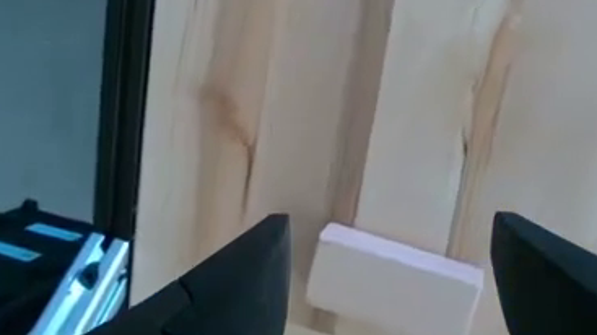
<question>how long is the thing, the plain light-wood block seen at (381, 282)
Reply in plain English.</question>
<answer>At its longest, the plain light-wood block seen at (381, 282) measures roughly 2.4 inches.</answer>
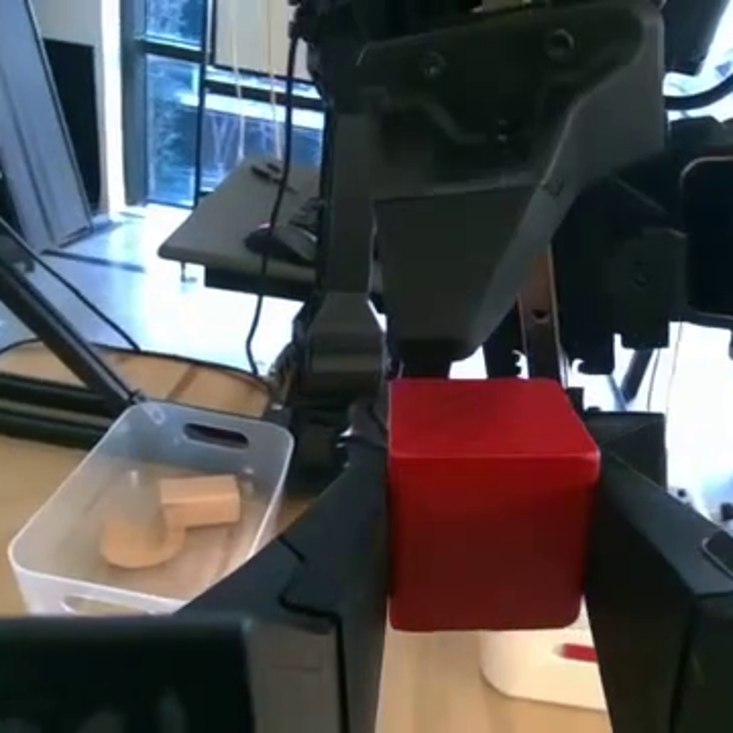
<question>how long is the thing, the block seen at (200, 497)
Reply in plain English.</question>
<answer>At its longest, the block seen at (200, 497) measures roughly 2.4 inches.</answer>
